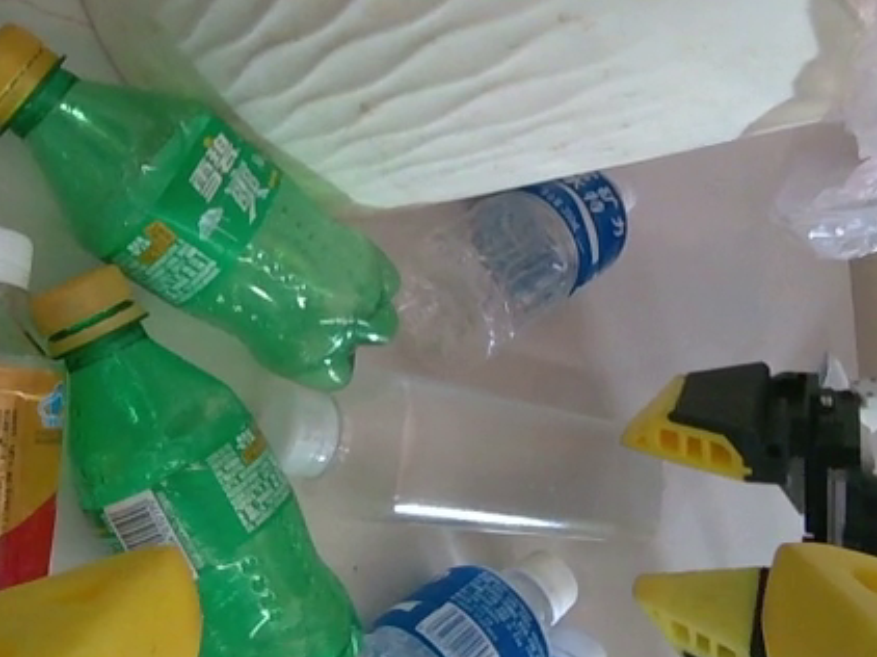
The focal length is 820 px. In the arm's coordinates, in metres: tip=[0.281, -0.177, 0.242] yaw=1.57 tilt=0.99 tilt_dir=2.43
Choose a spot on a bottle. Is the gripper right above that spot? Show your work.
Bottle: pixel (167, 192)
Spot straight below the gripper: (24, 530)
Gap right in the picture ≈ 0.028 m
Gap up in the picture ≈ 0.099 m
Picture right, in the arm's axes = (cos(yaw), sin(yaw)) = (cos(1.57), sin(1.57)) = (0.001, 1.000)
Picture up, in the arm's axes = (-sin(yaw), cos(yaw)) = (-1.000, 0.001)
Move = gap right · picture right + gap up · picture up = 0.028 · (0.001, 1.000) + 0.099 · (-1.000, 0.001) = (-0.099, 0.028) m
Target = tip + move = (0.281, -0.177) + (-0.099, 0.028) = (0.182, -0.149) m
Distance to move = √((-0.099)² + 0.028²) = 0.103 m
Lined up (within 0.02 m)? 0.103 ≥ 0.02, so no
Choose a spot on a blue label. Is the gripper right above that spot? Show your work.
Blue label: pixel (468, 616)
Spot straight below the gripper: (24, 530)
Gap right in the picture ≈ 0.162 m
Gap up in the picture ≈ -0.039 m
Picture right, in the arm's axes = (cos(yaw), sin(yaw)) = (cos(1.57), sin(1.57)) = (0.001, 1.000)
Picture up, in the arm's axes = (-sin(yaw), cos(yaw)) = (-1.000, 0.001)
Move = gap right · picture right + gap up · picture up = 0.162 · (0.001, 1.000) + (-0.039) · (-1.000, 0.001) = (0.039, 0.162) m
Target = tip + move = (0.281, -0.177) + (0.039, 0.162) = (0.320, -0.015) m
Distance to move = √(0.039² + 0.162²) = 0.167 m
Lined up (within 0.02 m)? 0.167 ≥ 0.02, so no
